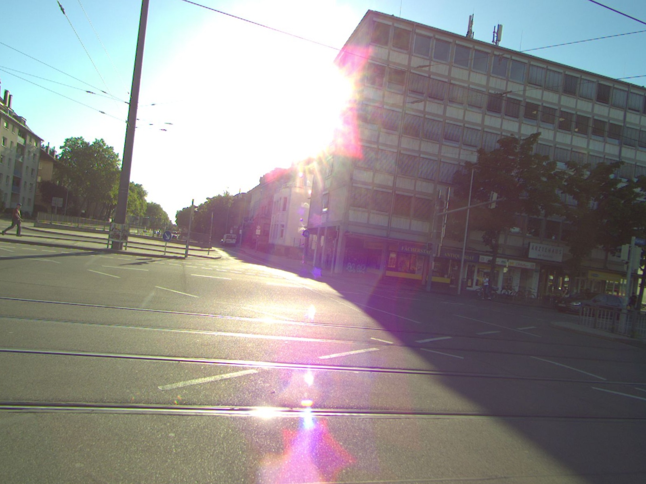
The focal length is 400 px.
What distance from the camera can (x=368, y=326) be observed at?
30.8 feet

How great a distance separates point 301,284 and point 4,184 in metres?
70.3

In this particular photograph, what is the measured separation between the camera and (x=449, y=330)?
10.5 m

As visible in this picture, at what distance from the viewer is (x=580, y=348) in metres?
10.6

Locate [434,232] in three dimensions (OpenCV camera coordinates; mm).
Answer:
(7519, -625, 27503)

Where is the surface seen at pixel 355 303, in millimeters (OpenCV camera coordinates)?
(1081, 1998, 13444)

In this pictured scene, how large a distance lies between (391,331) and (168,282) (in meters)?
6.72

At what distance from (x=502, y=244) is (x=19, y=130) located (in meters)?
79.6

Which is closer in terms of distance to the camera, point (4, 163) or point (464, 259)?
point (464, 259)

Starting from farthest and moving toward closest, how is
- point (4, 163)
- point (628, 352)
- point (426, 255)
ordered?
point (4, 163)
point (426, 255)
point (628, 352)

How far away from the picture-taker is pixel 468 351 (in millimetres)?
8150

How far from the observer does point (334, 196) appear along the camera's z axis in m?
34.2

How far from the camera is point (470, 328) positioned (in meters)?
11.3

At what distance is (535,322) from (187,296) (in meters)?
12.8

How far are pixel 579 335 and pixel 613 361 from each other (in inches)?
151

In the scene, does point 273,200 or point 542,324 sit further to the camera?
point 273,200

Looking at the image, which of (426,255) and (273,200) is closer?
(426,255)

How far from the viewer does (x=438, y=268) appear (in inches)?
1333

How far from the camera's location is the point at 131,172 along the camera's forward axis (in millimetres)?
19736

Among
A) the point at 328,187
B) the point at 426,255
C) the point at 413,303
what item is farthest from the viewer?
the point at 328,187

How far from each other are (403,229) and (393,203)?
7.01 ft

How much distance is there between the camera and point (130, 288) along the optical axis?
31.9 feet

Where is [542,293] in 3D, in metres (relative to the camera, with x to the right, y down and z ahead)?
(19.38, 4.43, 36.45)
